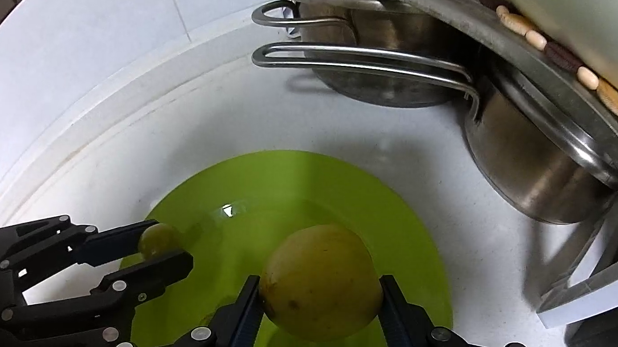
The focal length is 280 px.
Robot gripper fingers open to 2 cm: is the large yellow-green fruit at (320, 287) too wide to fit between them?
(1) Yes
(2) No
(1) Yes
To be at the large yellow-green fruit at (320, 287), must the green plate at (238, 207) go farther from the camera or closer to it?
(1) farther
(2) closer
(2) closer
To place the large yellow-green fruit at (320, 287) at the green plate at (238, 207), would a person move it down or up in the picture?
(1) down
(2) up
(2) up
